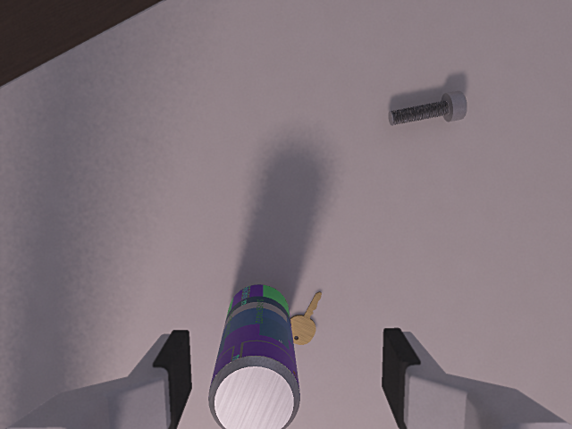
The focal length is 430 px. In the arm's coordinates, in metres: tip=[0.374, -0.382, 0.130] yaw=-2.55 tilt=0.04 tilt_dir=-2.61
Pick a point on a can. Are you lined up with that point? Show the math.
Can: pixel (256, 364)
Going straight down, the gripper lands at: (274, 224)
Offset right in the image ≈ -0.014 m
Offset up in the image ≈ -0.055 m
Image right, in the arm's axes = (cos(yaw), sin(yaw)) = (cos(-2.55), sin(-2.55)) = (-0.830, -0.558)
Image up, in the arm's axes = (-sin(yaw), cos(yaw)) = (0.558, -0.830)
Move = offset right * image right + offset up * image up = -0.014 * (-0.830, -0.558) + (-0.055) * (0.558, -0.830) = (-0.019, 0.053) m
Goal = tip + move = (0.374, -0.382) + (-0.019, 0.053) = (0.355, -0.329) m
Distance to move = sqrt((-0.019)^2 + 0.053^2) = 0.056 m
Lined up (within 0.02 m)? 0.056 >= 0.02, so no
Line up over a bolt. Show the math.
Bolt: pixel (443, 108)
Going straight down, the gripper lands at: (274, 224)
Offset right in the image ≈ 0.134 m
Offset up in the image ≈ 0.093 m
Image right, in the arm's axes = (cos(yaw), sin(yaw)) = (cos(-2.55), sin(-2.55)) = (-0.830, -0.558)
Image up, in the arm's axes = (-sin(yaw), cos(yaw)) = (0.558, -0.830)
Move = offset right * image right + offset up * image up = 0.134 * (-0.830, -0.558) + 0.093 * (0.558, -0.830) = (-0.059, -0.152) m
Goal = tip + move = (0.374, -0.382) + (-0.059, -0.152) = (0.315, -0.534) m
Distance to move = sqrt((-0.059)^2 + (-0.152)^2) = 0.163 m
Already lined up (within 0.02 m)? 0.163 >= 0.02, so no
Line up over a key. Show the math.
Key: pixel (305, 323)
Going straight down, the gripper lands at: (274, 224)
Offset right in the image ≈ 0.025 m
Offset up in the image ≈ -0.088 m
Image right, in the arm's axes = (cos(yaw), sin(yaw)) = (cos(-2.55), sin(-2.55)) = (-0.830, -0.558)
Image up, in the arm's axes = (-sin(yaw), cos(yaw)) = (0.558, -0.830)
Move = offset right * image right + offset up * image up = 0.025 * (-0.830, -0.558) + (-0.088) * (0.558, -0.830) = (-0.070, 0.059) m
Goal = tip + move = (0.374, -0.382) + (-0.070, 0.059) = (0.304, -0.323) m
Distance to move = sqrt((-0.070)^2 + 0.059^2) = 0.092 m
Already lined up (within 0.02 m)? 0.092 >= 0.02, so no
